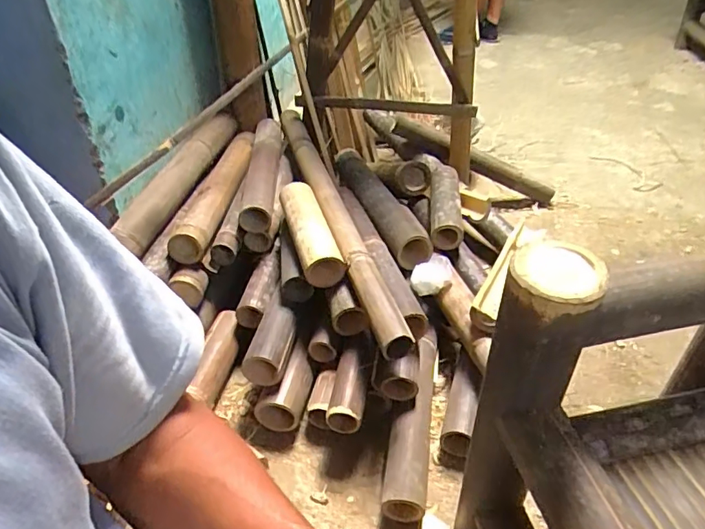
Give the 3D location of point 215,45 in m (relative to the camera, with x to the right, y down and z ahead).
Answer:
(-0.347, -0.552, 1.281)

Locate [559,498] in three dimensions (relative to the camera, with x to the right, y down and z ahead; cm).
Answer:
(17.4, 19.6, 42.5)

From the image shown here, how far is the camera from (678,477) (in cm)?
44.4

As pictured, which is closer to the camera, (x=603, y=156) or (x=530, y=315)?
(x=530, y=315)

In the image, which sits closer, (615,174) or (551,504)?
(551,504)

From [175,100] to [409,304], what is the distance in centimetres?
69.7

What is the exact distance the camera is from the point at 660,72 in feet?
6.909

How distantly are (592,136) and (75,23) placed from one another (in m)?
1.513

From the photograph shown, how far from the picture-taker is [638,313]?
0.427 m

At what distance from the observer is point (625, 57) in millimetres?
2106

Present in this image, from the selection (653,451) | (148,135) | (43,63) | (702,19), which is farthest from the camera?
(702,19)

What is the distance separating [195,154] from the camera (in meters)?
1.152

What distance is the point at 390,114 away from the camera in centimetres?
133.3

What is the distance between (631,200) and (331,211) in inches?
36.74

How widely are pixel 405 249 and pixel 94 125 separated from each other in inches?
23.15

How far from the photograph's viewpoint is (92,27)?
31.68 inches

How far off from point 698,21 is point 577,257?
7.593 feet

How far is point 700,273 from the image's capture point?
44.1 centimetres

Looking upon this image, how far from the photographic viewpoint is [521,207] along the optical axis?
141.2 centimetres

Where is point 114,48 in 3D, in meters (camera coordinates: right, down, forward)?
(-0.408, -0.370, 0.868)

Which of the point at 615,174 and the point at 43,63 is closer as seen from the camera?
the point at 43,63

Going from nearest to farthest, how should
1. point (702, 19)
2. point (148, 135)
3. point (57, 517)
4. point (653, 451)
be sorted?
point (57, 517) < point (653, 451) < point (148, 135) < point (702, 19)

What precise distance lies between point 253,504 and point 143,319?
0.133 meters
